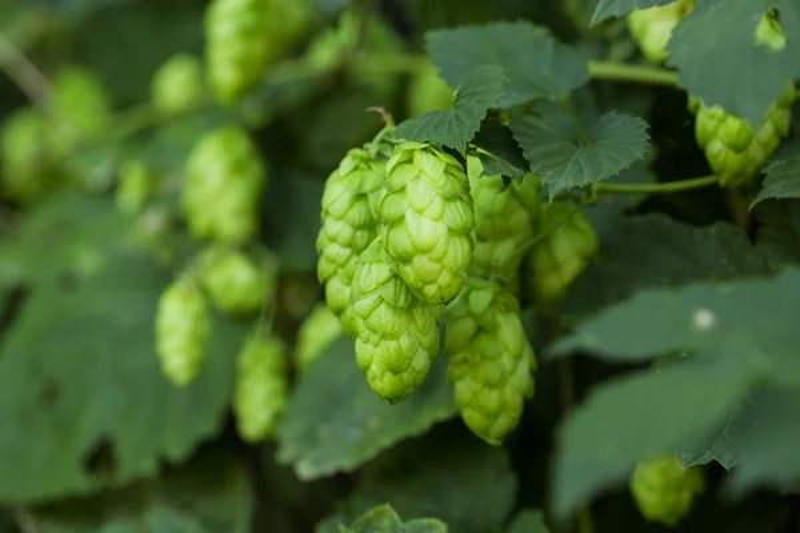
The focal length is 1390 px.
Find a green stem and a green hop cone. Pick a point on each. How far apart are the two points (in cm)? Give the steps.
Green stem: at (658, 187), depth ≈ 34.2 cm
Green hop cone: at (348, 223), depth ≈ 31.7 cm
Difference across the image ≈ 7.6 cm
Depth difference = 34.2 - 31.7 = 2.5 cm
Total distance = sqrt(difference across the image^2 + depth difference^2) = sqrt(7.6^2 + 2.5^2) = 8.0 cm
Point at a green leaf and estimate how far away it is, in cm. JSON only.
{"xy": [658, 259], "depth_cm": 35.0}
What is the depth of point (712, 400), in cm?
22.9
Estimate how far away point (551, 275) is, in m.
0.344
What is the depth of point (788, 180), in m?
0.311
